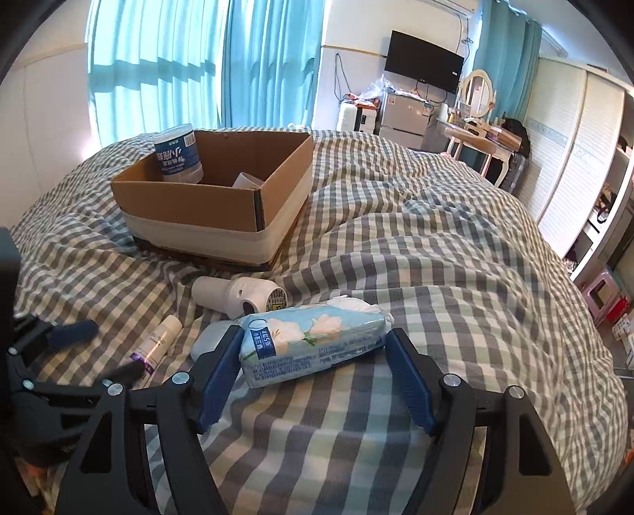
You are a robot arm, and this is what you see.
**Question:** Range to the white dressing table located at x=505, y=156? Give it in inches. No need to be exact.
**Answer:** ~64 inches.

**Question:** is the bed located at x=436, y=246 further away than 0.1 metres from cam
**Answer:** Yep.

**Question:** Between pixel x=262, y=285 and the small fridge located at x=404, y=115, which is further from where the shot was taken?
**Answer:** The small fridge located at x=404, y=115.

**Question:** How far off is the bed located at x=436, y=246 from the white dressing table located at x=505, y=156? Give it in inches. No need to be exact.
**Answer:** ~93 inches.

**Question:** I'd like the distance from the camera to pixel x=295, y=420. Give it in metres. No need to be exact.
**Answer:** ~0.09 metres.

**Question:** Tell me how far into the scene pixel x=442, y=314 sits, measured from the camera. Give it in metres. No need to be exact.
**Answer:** ~0.14 metres.

